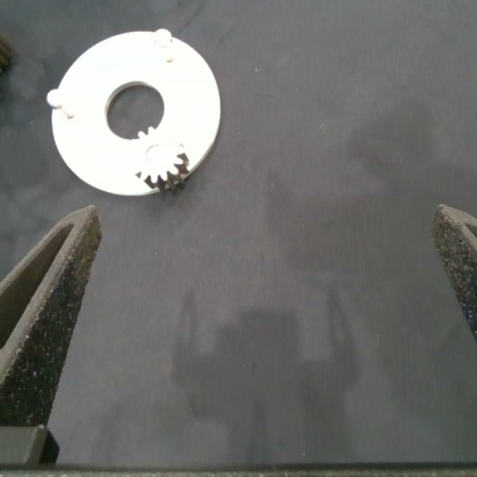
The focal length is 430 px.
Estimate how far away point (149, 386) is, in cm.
31.9
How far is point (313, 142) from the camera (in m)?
0.333
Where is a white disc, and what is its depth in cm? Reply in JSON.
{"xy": [145, 58], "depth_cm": 34.9}
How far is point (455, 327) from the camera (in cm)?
30.3
